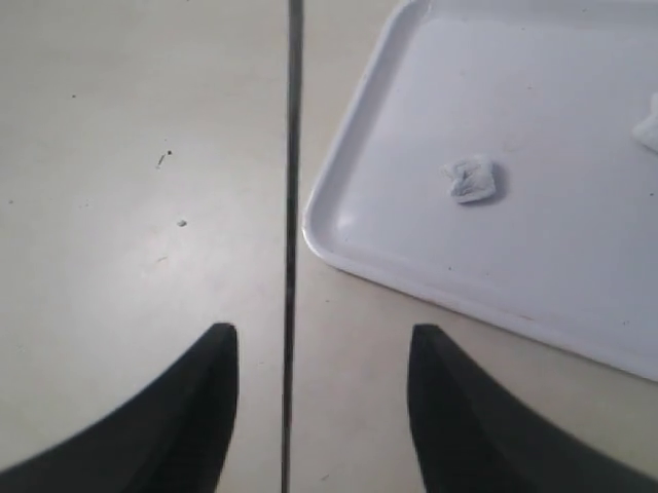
How far ahead of your fingertips is the white tray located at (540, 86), counting only the way the gripper faces? Measure in metres. About 0.193 meters
How far across, left or right, is the white tray from the jaws? Measure in metres. Right 0.122 meters
